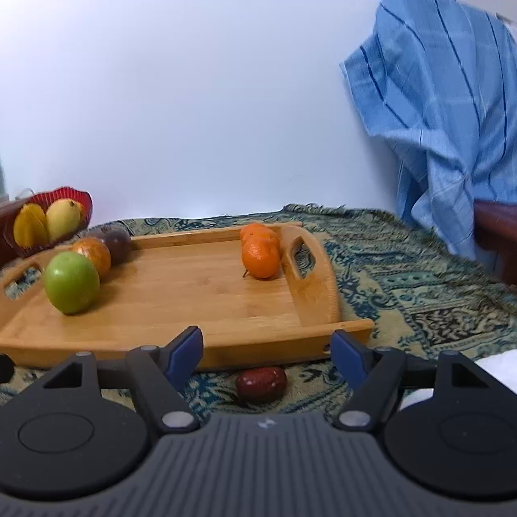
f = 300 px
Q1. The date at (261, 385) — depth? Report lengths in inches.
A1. 6.6 in

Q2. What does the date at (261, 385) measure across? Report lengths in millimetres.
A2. 32 mm

